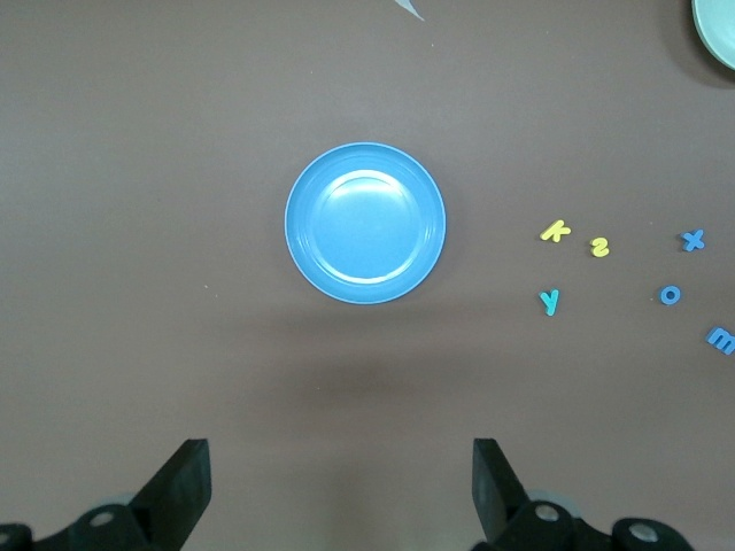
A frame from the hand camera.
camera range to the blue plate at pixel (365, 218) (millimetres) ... 563
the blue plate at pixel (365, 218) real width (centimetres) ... 19.6
